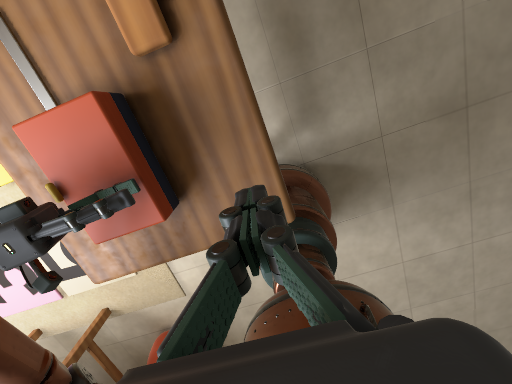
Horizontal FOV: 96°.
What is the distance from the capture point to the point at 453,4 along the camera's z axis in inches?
42.18

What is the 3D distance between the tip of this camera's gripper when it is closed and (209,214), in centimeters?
41.3

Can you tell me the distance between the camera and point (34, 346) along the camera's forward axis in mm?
414

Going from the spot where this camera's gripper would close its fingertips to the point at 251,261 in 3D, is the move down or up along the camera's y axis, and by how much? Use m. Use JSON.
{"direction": "down", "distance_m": 0.022}

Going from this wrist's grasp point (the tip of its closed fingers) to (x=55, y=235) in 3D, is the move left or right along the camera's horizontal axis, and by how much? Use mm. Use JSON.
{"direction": "left", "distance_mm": 283}

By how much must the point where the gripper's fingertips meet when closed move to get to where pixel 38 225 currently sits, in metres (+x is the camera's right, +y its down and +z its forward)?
(-0.307, 0.034, 0.157)

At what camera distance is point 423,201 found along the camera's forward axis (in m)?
1.423

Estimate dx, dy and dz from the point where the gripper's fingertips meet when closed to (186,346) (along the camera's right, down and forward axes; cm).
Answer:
(-2.1, 3.6, -9.7)

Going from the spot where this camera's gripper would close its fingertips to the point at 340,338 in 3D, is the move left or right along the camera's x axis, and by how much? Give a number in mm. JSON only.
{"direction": "right", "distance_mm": 17}

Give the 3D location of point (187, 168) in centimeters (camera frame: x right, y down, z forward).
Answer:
(-15.6, -5.3, 52.4)

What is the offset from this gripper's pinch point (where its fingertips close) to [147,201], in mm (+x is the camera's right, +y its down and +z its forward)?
(-210, 5, 279)

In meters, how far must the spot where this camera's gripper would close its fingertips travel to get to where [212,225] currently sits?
0.425

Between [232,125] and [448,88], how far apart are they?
1327 mm

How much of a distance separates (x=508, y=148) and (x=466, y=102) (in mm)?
400

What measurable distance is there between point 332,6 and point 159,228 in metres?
1.232

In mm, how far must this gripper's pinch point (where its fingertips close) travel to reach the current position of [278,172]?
371

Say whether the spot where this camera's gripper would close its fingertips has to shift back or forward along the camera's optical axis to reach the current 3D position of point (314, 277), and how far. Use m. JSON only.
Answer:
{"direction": "back", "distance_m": 0.092}

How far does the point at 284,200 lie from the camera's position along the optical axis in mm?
553

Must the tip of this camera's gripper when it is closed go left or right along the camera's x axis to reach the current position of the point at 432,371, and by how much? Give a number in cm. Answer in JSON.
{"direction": "right", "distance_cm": 2.6}

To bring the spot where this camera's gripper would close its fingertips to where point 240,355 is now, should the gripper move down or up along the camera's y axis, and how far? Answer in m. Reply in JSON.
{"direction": "down", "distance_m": 0.020}
